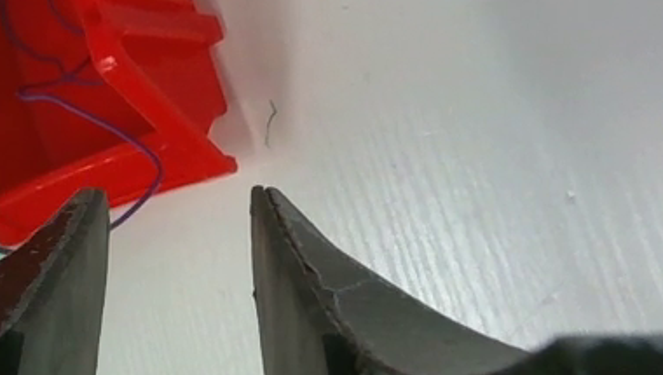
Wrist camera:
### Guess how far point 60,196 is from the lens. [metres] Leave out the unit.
0.277

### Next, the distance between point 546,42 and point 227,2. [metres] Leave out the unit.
0.117

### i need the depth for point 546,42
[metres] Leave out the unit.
0.247

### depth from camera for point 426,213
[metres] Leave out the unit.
0.269

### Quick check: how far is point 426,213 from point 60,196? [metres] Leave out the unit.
0.135

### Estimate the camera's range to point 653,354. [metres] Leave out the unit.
0.038

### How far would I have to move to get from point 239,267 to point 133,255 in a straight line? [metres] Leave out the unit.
0.053

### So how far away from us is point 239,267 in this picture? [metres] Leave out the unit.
0.301

